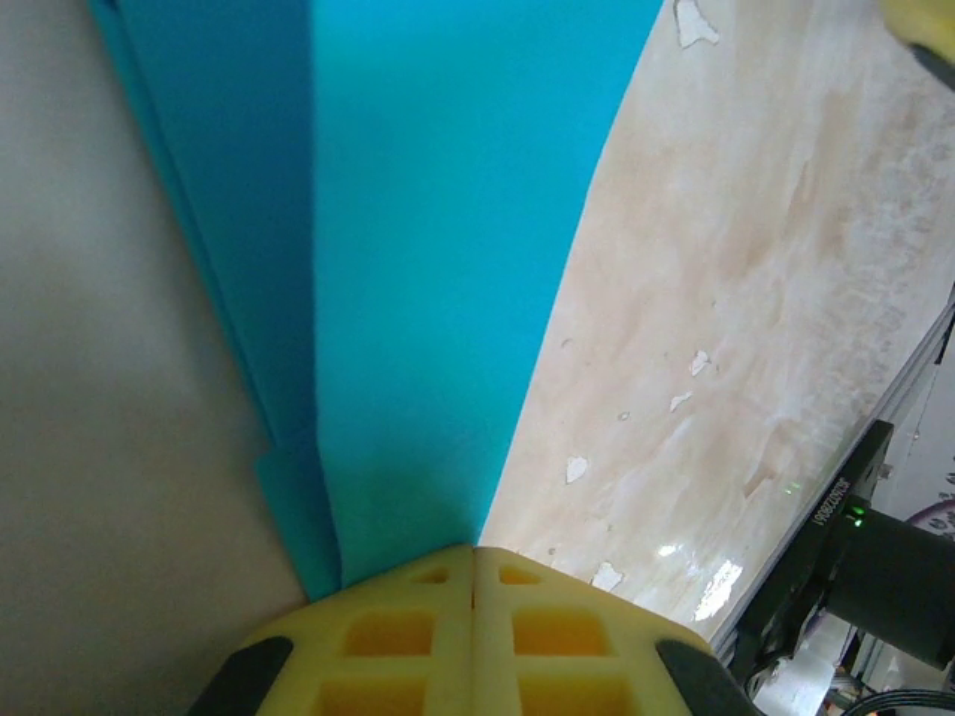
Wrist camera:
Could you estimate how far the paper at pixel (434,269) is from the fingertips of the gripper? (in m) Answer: 0.052 m
